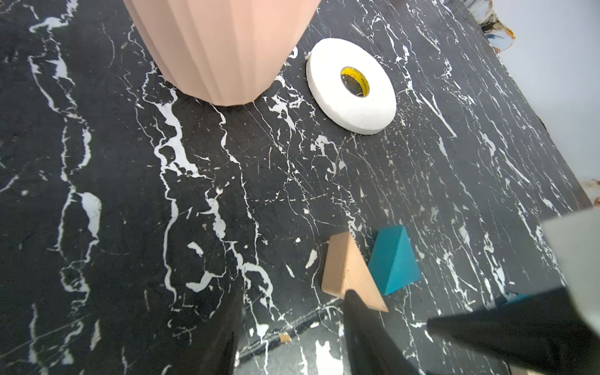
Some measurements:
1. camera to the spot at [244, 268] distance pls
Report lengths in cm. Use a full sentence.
Seen from the camera, the spot at [244, 268] lies at a depth of 15 cm.
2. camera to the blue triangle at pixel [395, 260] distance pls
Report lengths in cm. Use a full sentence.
Seen from the camera, the blue triangle at pixel [395, 260] lies at a depth of 16 cm.
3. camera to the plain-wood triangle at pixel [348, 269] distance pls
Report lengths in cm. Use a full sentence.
Seen from the camera, the plain-wood triangle at pixel [348, 269] lies at a depth of 14 cm.
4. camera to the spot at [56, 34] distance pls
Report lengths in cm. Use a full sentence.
Seen from the camera, the spot at [56, 34] lies at a depth of 15 cm.
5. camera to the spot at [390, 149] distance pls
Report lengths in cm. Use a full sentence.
Seen from the camera, the spot at [390, 149] lies at a depth of 25 cm.
